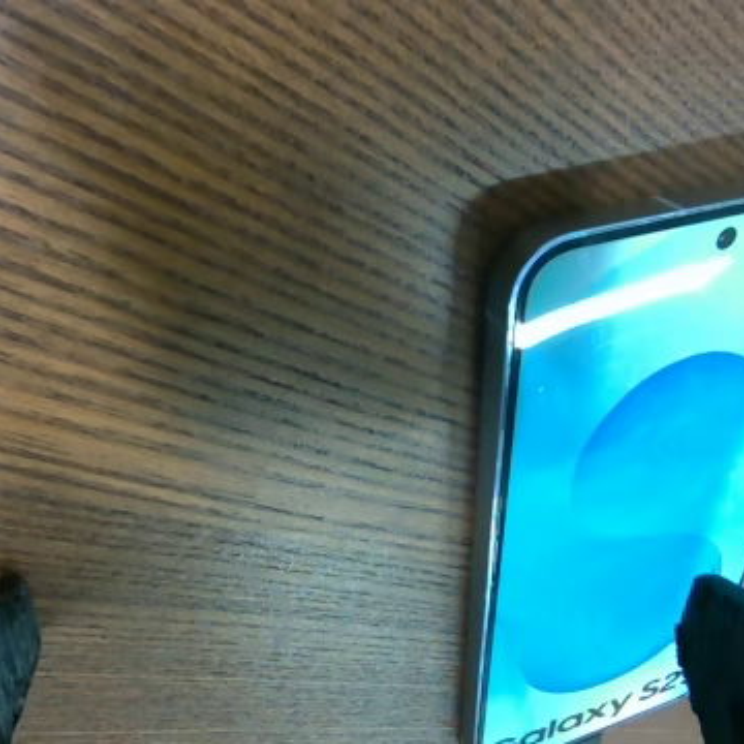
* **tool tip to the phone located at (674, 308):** 7 centimetres
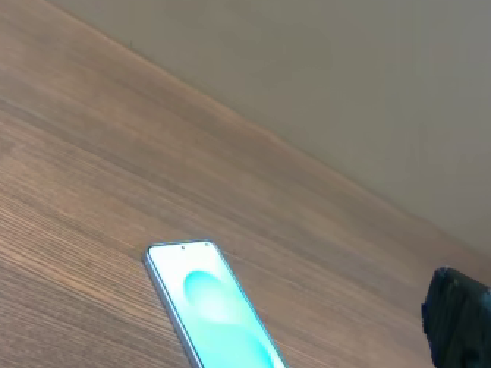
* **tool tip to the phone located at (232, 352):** 25 centimetres
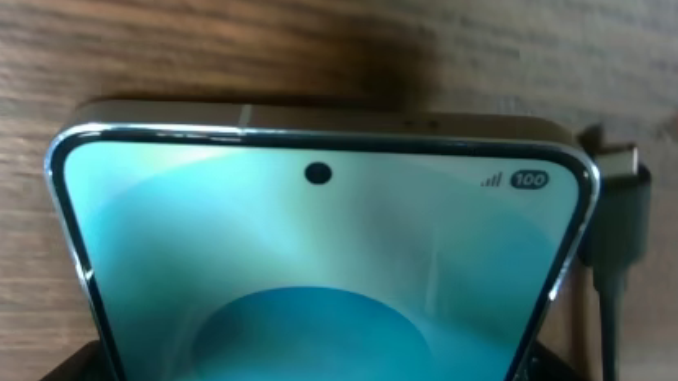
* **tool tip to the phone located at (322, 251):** 4 centimetres
